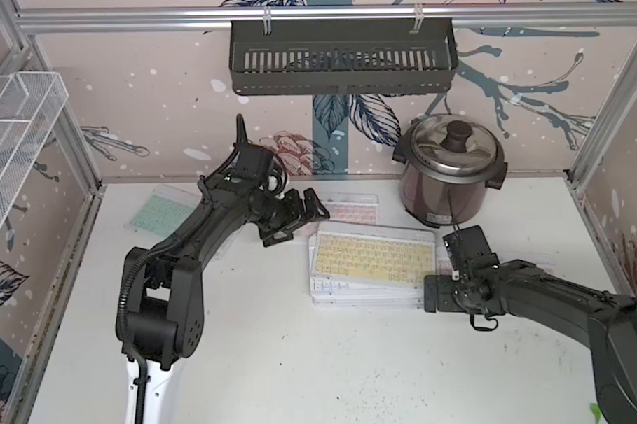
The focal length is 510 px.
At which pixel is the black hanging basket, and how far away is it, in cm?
(268, 56), 95.5 cm
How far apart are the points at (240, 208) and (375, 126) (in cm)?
53.4
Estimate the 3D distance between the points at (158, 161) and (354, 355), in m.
0.666
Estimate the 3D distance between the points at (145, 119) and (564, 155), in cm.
98.3
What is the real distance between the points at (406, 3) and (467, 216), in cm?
45.7
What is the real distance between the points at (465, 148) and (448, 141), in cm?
4.1
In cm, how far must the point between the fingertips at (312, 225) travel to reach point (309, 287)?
12.2
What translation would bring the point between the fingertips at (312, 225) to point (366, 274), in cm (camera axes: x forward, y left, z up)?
-0.5, -10.7, -9.8
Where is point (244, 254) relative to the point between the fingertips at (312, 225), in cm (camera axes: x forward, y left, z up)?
8.7, 14.8, -6.3
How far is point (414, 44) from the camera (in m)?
0.945
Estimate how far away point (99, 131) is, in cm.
117.5
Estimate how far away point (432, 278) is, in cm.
92.3
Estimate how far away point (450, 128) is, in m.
1.018
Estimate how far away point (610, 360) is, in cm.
50.0
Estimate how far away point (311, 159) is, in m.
1.248
